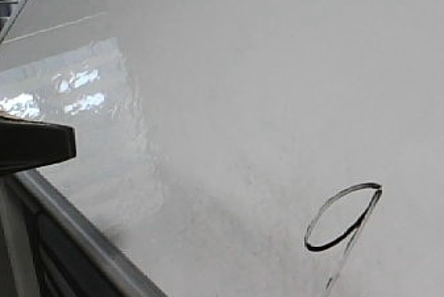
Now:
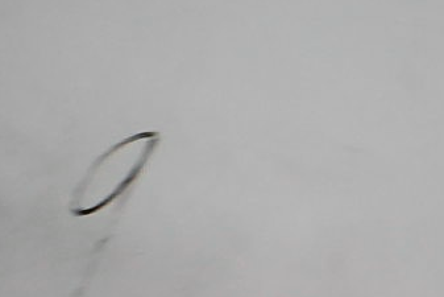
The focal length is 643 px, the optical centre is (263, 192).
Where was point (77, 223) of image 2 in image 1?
[309, 258]
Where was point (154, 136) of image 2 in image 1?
[378, 188]
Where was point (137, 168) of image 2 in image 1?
[362, 216]
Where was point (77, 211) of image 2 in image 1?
[309, 247]
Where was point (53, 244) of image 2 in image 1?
[286, 273]
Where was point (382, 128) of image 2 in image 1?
out of view
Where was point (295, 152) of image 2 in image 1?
out of view
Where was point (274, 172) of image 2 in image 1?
out of view
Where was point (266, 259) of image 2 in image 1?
out of view
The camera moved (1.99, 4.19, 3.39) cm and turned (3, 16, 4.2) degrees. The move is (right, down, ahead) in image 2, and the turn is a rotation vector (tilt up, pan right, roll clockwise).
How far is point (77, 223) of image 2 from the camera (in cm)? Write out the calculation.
Match in image 1: (309, 258)
Lens distortion: small
Without the rotation = (309, 258) rotated by (-3, -16, -4.2) degrees = (133, 297)
Shift in y = 297 - 223 = 74 px
Pixels from centre = 297 - 192 = 105 px
Depth = (focal length * move down - pixels from centre * move ahead) / shift = (643 * 4.19 - 105 * 3.39) / 74 = (2694.17 - 355.95) / 74 = 2338.22 / 74 = 31.6 cm
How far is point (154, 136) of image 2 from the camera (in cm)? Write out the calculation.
Match in image 1: (378, 188)
Lens distortion: small
Without the rotation = (378, 188) rotated by (-3, -16, -4.2) degrees = (198, 220)
Shift in y = 220 - 136 = 84 px
Pixels from centre = 220 - 192 = 28 px
Depth = (focal length * move down - pixels from centre * move ahead) / shift = (643 * 4.19 - 28 * 3.39) / 84 = (2694.17 - 94.92) / 84 = 2599.25 / 84 = 30.9 cm
